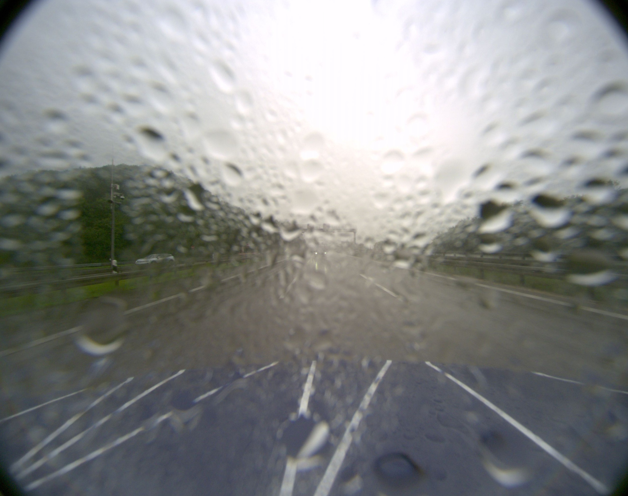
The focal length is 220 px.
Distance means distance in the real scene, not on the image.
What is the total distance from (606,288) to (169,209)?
90836 millimetres

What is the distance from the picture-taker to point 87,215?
69.0 metres

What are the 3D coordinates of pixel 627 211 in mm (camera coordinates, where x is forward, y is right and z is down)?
(32243, 45597, -5661)

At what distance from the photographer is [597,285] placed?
18.6 ft

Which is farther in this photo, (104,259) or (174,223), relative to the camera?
(174,223)

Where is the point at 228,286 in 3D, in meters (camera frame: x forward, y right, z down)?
(10.59, -4.15, 1.71)

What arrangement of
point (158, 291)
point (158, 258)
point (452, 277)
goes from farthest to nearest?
point (158, 258) > point (452, 277) > point (158, 291)

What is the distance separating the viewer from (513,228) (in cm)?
4625

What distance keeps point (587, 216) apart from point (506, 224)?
38.4 feet

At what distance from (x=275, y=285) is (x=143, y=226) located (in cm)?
7597

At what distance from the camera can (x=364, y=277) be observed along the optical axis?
12079 mm

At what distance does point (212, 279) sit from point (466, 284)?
42.5 ft

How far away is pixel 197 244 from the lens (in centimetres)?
5058

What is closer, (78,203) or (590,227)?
(590,227)

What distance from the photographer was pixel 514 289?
8288 mm

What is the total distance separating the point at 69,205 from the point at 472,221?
114 m

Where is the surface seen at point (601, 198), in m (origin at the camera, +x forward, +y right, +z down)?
(34.75, 45.07, -8.19)

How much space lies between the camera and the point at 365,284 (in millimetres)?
9799

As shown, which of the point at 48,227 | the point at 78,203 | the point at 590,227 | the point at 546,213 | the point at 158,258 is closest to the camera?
the point at 158,258

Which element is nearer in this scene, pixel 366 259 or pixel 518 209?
pixel 366 259

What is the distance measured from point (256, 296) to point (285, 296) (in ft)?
3.47

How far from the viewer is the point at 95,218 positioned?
2762 inches

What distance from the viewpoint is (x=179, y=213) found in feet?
257
